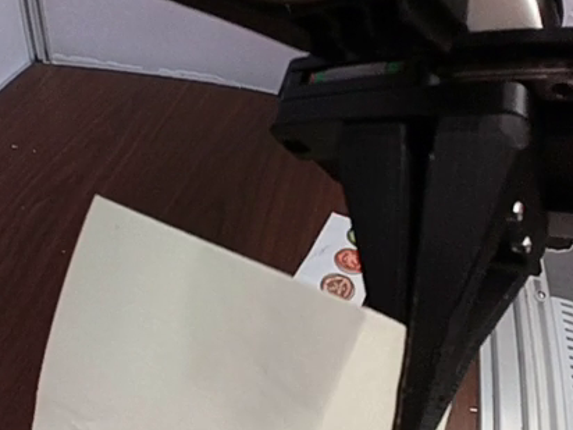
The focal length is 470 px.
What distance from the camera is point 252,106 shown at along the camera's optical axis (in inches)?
24.91

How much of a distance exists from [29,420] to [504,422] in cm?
38.7

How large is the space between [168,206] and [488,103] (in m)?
0.42

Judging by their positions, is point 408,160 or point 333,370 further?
point 408,160

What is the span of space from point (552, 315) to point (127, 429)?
1.492 feet

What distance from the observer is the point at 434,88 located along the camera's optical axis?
10.5 cm

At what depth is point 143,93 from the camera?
2.089ft

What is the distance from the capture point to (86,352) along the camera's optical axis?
10.1 cm

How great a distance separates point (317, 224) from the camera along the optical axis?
48.2 cm

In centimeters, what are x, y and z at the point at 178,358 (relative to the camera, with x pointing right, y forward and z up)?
(-2.3, 9.4, -3.0)

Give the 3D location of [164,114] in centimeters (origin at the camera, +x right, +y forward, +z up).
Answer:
(-16.1, 60.1, 13.4)

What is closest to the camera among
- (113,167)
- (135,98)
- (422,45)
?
(422,45)

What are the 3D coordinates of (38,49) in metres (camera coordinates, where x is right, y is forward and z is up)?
(-0.445, 0.733, 0.306)

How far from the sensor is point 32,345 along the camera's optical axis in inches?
13.68

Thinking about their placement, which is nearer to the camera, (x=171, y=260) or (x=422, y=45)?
(x=422, y=45)

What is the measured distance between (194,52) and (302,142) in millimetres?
641

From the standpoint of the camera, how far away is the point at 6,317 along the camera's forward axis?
0.36 m

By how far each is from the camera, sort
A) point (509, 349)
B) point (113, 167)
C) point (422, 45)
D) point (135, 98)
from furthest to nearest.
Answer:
point (135, 98), point (113, 167), point (509, 349), point (422, 45)

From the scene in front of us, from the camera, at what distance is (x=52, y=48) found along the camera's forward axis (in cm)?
75.3

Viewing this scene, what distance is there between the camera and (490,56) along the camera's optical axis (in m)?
0.10

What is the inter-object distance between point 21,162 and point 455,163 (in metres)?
0.56

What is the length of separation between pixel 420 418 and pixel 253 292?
48 millimetres

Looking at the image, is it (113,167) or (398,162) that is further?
(113,167)
